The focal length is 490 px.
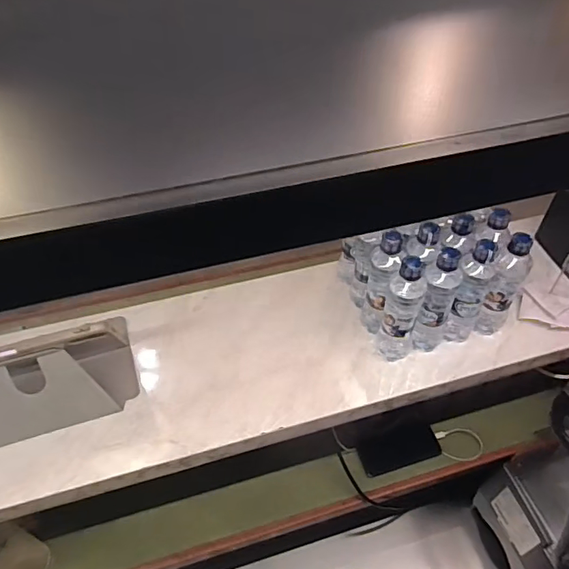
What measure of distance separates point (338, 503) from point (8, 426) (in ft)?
1.877

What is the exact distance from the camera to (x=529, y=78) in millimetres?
663

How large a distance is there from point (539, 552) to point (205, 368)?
70.4 cm

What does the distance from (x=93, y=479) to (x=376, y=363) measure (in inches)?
18.36

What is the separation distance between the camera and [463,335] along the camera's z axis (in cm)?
79.3

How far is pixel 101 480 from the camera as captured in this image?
0.667 metres

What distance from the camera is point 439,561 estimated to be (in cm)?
122.3

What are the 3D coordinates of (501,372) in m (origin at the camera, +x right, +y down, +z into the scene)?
(0.364, 0.153, 0.784)

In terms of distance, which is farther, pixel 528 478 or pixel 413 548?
pixel 413 548

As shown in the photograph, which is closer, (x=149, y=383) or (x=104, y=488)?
(x=104, y=488)

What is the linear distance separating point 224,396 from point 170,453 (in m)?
0.119

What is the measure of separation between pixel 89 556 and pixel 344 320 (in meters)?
0.646

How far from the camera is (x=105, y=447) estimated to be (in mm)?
700

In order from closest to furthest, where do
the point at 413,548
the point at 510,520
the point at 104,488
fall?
the point at 104,488, the point at 510,520, the point at 413,548

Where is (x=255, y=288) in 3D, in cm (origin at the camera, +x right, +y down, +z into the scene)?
(-5.3, 2.0, 92.5)

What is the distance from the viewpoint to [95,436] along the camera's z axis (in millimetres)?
709

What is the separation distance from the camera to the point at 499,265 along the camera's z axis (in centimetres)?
75.1

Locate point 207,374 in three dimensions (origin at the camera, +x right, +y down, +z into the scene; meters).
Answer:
(-0.125, 0.155, 0.777)

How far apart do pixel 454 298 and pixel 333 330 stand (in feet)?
0.697

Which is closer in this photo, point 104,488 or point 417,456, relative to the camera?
point 104,488

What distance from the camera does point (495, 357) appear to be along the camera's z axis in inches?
31.27

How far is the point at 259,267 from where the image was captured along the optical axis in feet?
4.246

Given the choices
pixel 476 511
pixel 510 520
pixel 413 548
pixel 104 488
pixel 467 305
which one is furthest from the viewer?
pixel 413 548
